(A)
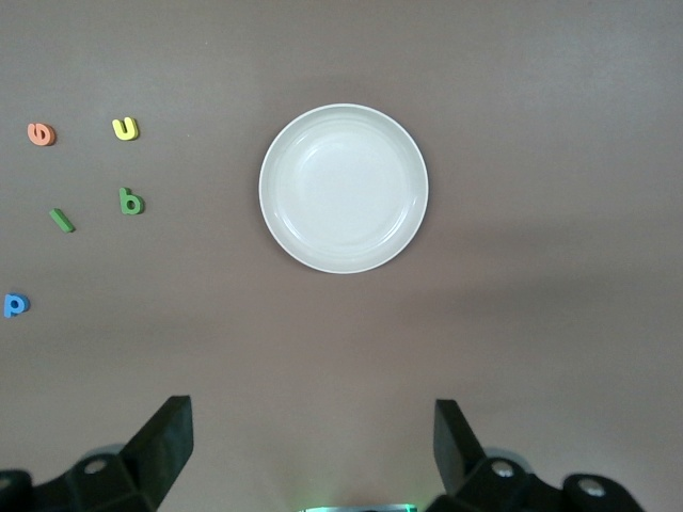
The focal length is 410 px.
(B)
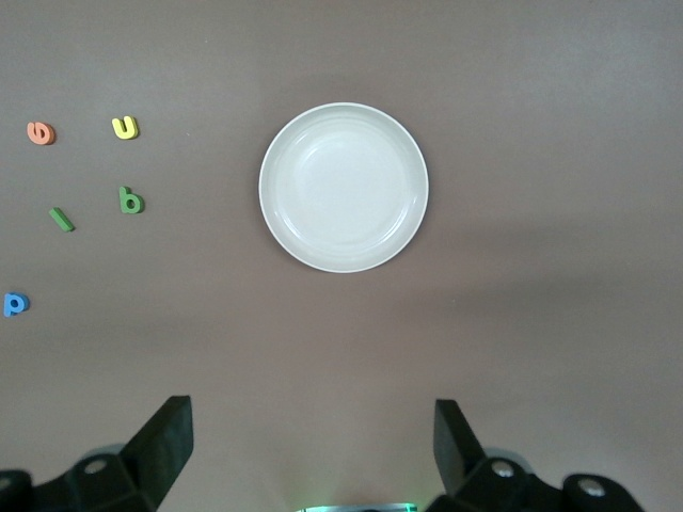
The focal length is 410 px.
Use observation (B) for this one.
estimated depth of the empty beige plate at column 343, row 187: 0.504 m
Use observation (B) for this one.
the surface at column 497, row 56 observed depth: 0.469 m
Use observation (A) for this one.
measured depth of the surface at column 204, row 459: 0.610 m
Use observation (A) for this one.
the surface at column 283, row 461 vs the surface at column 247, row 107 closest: the surface at column 247, row 107
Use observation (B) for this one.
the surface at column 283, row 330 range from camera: 0.557 m
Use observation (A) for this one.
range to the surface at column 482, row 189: 0.508 m
